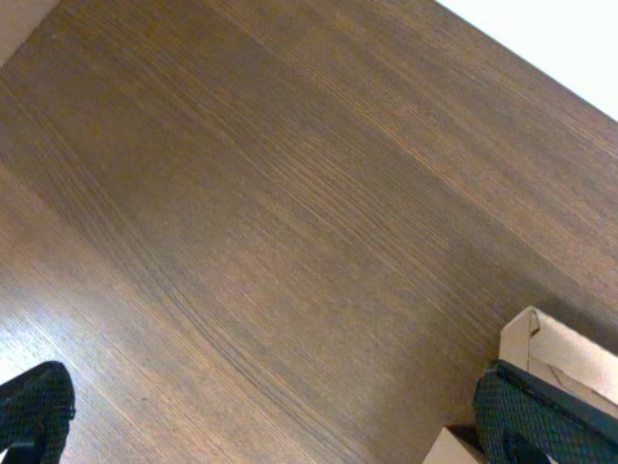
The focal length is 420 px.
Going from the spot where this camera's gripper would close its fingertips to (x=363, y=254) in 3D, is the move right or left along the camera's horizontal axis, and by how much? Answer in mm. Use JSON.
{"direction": "right", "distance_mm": 59}

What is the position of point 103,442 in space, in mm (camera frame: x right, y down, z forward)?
(-200, 205, 391)

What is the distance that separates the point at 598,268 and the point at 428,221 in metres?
0.159

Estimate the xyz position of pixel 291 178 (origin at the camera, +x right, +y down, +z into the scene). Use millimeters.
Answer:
(-18, -54, 423)

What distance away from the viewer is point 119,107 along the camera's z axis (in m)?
0.440

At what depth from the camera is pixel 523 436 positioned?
8.2cm

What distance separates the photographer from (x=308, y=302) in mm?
405

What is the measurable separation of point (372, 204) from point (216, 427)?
10.29 inches

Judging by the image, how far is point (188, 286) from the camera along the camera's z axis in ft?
1.346

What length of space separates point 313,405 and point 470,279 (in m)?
0.190

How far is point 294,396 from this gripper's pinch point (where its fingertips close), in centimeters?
32.2

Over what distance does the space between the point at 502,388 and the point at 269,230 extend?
0.340 m

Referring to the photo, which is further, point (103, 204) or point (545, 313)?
point (103, 204)

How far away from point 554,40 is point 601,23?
48 millimetres

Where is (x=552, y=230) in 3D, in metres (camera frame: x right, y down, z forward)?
(0.230, -0.002, 0.408)

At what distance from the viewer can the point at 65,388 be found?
90 mm

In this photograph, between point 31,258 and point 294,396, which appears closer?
point 294,396

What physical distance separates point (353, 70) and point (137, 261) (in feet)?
0.975

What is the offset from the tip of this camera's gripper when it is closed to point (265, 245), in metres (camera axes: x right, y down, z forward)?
(-0.036, -0.021, 0.319)

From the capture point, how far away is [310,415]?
0.390 m

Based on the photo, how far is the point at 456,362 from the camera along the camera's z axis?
15.49 inches

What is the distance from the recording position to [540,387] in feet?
0.259

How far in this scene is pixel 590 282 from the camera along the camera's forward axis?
40.0 centimetres

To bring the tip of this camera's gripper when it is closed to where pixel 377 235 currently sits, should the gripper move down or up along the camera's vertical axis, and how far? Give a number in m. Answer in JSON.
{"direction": "up", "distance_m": 0.031}
